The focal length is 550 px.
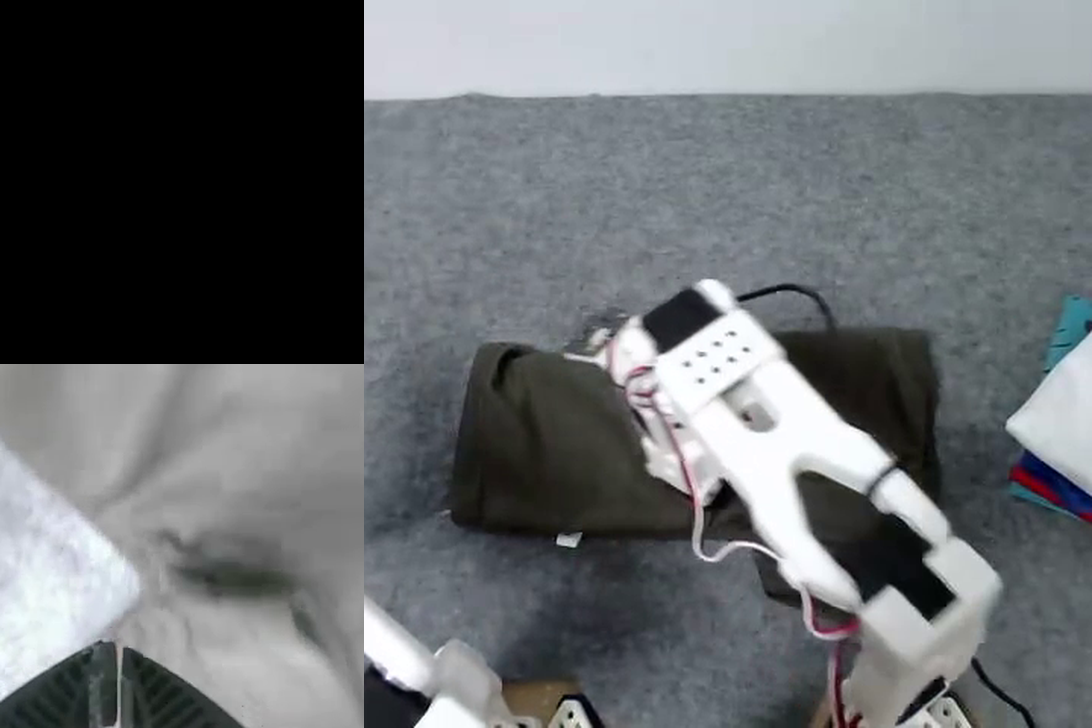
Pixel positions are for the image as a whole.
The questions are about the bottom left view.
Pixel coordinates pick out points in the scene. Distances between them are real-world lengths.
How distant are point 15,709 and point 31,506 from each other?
3.05 inches

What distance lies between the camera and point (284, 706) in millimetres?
214

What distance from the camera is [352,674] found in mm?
202

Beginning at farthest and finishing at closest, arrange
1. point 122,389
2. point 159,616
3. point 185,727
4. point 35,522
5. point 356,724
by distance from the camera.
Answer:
point 356,724 → point 159,616 → point 35,522 → point 122,389 → point 185,727

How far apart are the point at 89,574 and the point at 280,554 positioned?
6.2 centimetres

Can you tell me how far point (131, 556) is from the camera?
0.175 metres

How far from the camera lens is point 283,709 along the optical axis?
0.216 metres

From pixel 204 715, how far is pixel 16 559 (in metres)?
0.097

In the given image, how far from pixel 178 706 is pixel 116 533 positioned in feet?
0.241

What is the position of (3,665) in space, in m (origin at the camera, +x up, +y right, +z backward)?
(-0.046, -0.069, -0.210)

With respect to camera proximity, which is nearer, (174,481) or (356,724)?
(174,481)

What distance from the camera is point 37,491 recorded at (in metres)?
0.163

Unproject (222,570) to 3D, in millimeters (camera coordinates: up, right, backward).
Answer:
(-8, 13, -177)

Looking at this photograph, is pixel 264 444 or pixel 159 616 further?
pixel 159 616

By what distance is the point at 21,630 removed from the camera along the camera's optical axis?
0.198 meters

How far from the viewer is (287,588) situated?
18.0 centimetres

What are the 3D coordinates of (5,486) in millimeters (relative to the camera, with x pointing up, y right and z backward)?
(17, -52, -163)

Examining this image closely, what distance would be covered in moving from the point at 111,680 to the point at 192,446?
0.219 feet

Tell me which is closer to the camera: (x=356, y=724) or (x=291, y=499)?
(x=291, y=499)

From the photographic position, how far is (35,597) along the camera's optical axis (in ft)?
0.618

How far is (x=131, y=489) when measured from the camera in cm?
16.1

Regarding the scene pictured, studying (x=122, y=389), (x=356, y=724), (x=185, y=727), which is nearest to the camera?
(x=185, y=727)

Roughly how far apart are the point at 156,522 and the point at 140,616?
4.0cm
